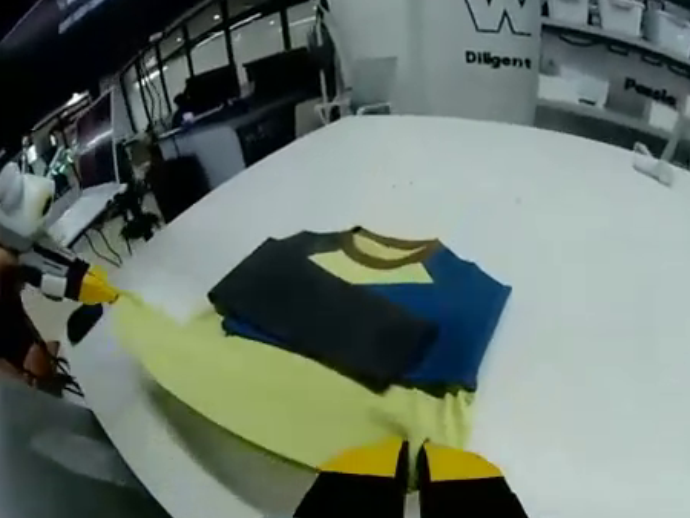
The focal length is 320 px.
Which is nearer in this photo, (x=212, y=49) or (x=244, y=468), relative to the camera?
(x=244, y=468)

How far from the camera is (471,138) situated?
79.0 centimetres

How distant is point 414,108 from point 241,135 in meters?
1.388

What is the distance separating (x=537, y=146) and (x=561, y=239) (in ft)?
1.518

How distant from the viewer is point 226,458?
23.7cm

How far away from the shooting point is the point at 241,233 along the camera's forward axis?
556 mm

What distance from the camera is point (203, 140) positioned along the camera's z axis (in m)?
2.192

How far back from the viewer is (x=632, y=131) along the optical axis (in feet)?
5.040

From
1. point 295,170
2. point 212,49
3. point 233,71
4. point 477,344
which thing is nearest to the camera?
point 477,344

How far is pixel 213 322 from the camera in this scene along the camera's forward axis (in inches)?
15.12

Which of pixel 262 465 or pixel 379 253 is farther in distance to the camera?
pixel 379 253

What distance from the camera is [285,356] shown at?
318 millimetres

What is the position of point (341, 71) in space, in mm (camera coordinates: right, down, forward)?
(-98, -1518, 2316)

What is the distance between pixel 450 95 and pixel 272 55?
2015mm

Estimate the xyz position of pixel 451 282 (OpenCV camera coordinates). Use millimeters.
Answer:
(120, 26, 353)

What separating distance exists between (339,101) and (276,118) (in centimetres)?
52.2

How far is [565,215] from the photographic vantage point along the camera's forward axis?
0.435m

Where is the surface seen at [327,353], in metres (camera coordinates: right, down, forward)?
(-0.019, 0.091, 0.308)

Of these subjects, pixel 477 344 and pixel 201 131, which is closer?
pixel 477 344

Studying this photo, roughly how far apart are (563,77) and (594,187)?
1.691 m

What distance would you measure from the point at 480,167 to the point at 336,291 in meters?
0.442

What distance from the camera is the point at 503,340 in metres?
0.280

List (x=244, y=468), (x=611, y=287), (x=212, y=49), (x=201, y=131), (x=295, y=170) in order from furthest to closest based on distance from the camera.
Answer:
(x=212, y=49), (x=201, y=131), (x=295, y=170), (x=611, y=287), (x=244, y=468)
